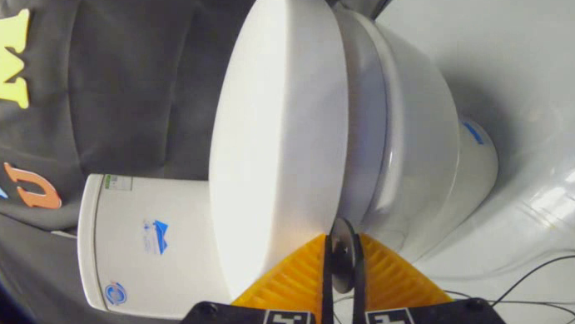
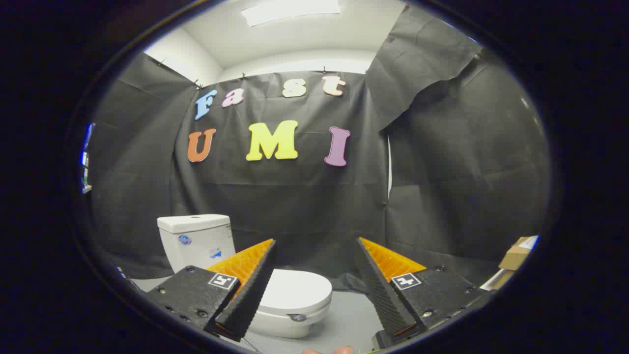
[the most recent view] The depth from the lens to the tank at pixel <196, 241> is 417 mm.
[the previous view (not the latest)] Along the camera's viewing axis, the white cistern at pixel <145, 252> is 427 mm out.
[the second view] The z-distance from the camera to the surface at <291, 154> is 1086 mm.
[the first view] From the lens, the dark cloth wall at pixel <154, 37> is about 678 mm away.
